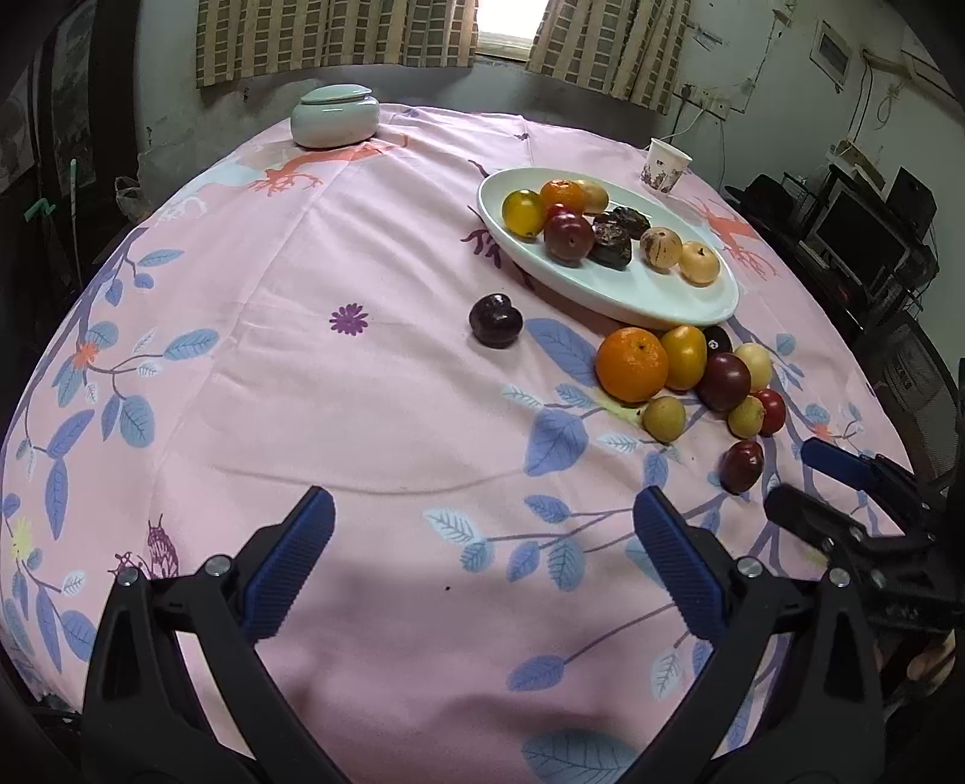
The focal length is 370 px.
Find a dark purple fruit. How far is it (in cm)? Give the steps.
Location: (494, 319)
Opposite edges: (479, 300), (511, 342)
Apparent size = √((511 − 479)² + (342 − 300)²) = 53 px
Actual size ≈ 3.1 cm
Depth = focal length × actual size / apparent size = 370 × 3.1 / 53 = 21.6 cm
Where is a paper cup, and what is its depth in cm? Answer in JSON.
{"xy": [664, 164], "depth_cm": 44.1}
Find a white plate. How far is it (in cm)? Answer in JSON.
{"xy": [641, 295], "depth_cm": 27.9}
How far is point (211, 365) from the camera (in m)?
0.178
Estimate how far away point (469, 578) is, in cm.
13.9
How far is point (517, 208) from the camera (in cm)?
27.6
